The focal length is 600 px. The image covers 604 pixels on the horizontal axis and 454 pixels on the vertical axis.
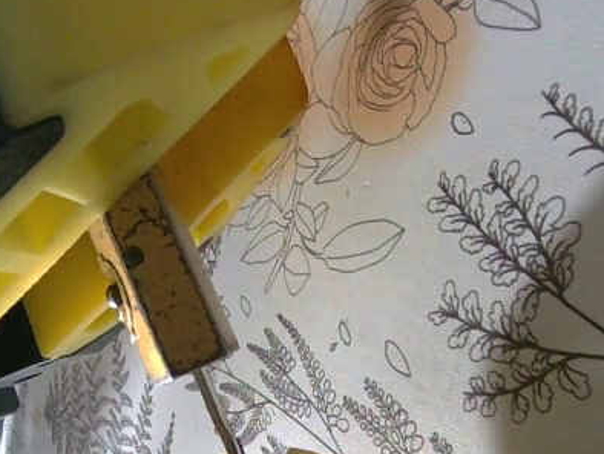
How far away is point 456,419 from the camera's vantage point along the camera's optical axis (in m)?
0.085

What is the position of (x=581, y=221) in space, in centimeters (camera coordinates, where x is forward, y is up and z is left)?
(7.3, 0.1, -3.3)

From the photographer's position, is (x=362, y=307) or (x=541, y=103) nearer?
(x=541, y=103)

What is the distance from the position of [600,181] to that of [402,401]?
0.043 m

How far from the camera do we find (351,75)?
111 mm

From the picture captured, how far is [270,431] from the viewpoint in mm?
122

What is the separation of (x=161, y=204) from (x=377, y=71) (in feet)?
0.166

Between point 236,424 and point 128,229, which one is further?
point 236,424

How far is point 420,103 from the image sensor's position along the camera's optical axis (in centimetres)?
9.6

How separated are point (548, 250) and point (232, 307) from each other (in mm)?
80

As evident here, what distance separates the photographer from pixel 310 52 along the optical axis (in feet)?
0.400

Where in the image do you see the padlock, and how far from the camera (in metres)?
(166, 284), 0.070 metres

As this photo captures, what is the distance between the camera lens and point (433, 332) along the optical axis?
0.090 metres

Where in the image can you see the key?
(224, 433)

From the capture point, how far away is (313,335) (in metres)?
0.113

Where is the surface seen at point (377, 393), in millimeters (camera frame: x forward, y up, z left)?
(98, -27, -12)

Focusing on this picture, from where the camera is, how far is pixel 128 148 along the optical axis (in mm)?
65

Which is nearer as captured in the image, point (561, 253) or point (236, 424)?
point (561, 253)

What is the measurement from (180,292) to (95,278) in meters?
0.025
